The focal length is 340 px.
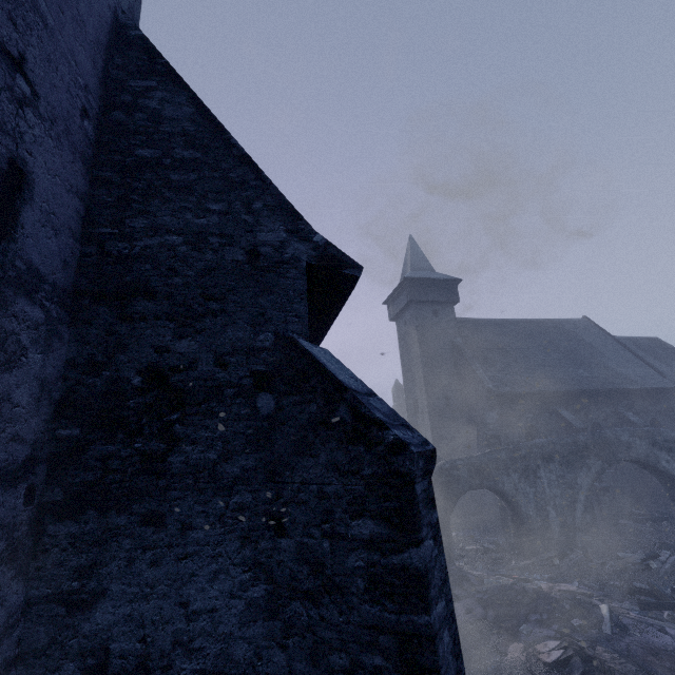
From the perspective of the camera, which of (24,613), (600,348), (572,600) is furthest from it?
(600,348)

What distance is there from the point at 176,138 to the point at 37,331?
2928mm

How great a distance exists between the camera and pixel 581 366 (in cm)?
2189

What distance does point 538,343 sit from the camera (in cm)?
2358

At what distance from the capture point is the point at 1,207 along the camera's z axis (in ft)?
8.37

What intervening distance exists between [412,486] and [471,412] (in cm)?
1926

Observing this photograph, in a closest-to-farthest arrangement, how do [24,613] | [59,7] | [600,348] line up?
[24,613] < [59,7] < [600,348]

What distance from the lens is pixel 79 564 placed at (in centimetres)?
286

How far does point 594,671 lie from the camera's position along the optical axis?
21.5 feet

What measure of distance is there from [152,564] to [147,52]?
630 cm

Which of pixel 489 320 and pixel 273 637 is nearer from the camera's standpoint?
pixel 273 637

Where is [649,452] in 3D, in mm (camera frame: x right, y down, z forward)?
(13534, 5015, 14656)

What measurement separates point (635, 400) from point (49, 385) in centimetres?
2758

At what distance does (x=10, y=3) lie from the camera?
2684mm

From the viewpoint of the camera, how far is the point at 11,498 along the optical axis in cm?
258

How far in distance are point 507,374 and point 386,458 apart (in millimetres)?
20028

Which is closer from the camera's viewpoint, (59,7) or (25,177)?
(25,177)

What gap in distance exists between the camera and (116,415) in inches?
128

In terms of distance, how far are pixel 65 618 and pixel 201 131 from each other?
5.30 meters

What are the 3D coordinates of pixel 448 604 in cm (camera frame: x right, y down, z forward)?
(92, 221, 279)

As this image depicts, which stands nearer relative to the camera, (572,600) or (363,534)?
(363,534)

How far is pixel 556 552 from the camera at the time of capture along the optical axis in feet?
42.7

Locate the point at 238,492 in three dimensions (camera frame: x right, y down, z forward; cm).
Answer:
(-95, 148, 324)
